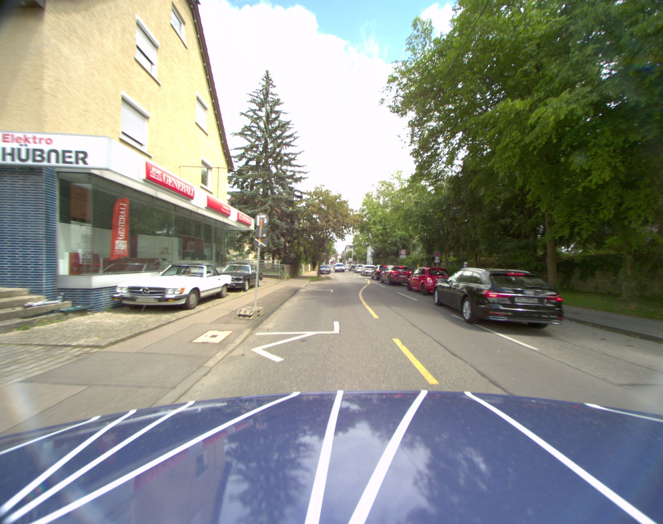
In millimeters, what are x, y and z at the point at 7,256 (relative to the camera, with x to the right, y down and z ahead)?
(-7321, -108, 5902)

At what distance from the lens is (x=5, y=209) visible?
5.88 meters

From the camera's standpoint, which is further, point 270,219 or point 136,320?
point 270,219

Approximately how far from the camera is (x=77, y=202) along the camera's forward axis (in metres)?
9.60

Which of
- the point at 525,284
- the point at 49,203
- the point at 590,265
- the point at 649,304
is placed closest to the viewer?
the point at 525,284

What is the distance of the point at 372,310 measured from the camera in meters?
8.79

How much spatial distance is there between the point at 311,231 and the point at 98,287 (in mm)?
18393

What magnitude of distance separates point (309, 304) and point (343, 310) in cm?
204

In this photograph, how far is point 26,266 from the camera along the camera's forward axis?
5911 mm

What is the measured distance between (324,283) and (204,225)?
9806 mm

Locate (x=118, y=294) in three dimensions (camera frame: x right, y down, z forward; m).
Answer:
(-5.53, 0.84, 6.66)

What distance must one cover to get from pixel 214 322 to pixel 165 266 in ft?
15.8

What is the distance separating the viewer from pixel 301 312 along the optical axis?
862 centimetres

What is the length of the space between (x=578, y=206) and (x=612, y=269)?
5.51 m

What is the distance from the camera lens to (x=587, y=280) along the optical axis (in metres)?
12.7

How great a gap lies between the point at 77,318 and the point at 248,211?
16.6 metres

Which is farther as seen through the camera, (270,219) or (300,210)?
(270,219)

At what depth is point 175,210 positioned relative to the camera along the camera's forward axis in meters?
10.0

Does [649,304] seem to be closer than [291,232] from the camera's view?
Yes

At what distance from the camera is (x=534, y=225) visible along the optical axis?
1312cm

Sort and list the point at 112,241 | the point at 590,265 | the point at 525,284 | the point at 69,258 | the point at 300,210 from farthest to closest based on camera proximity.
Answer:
the point at 300,210 > the point at 590,265 > the point at 112,241 > the point at 69,258 > the point at 525,284

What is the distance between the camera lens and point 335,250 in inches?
2271

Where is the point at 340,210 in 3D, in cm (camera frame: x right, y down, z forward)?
(89, -473, 2274)
